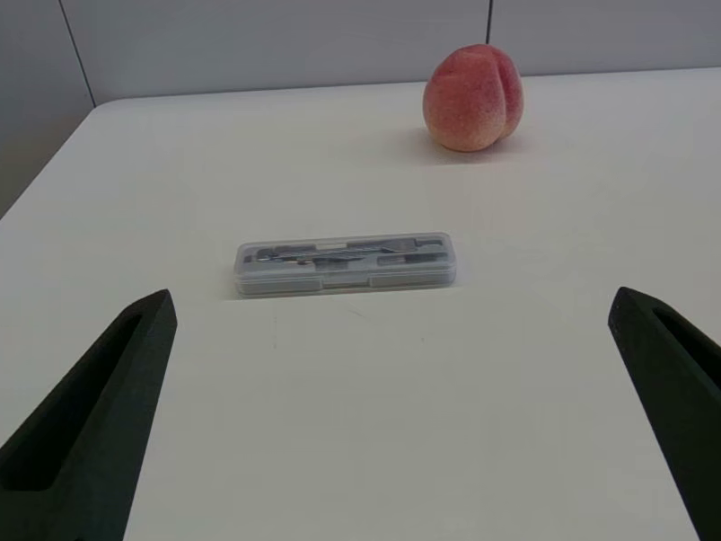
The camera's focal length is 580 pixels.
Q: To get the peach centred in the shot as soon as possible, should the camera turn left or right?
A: Right
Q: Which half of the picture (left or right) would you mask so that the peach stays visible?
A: Left
